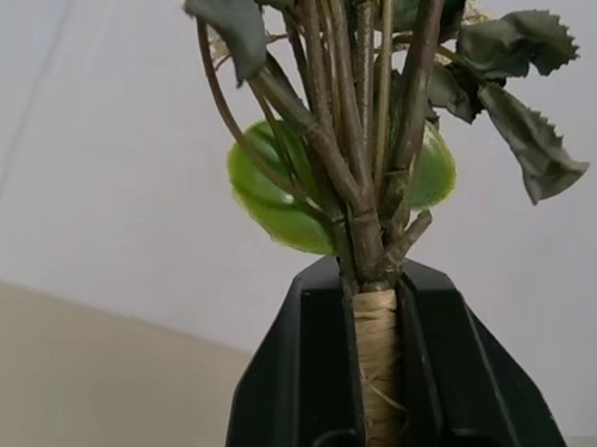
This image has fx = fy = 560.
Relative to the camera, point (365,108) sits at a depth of 8.8 cm.
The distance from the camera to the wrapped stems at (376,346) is 8.2 cm.
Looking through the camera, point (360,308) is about 8.4 cm away.
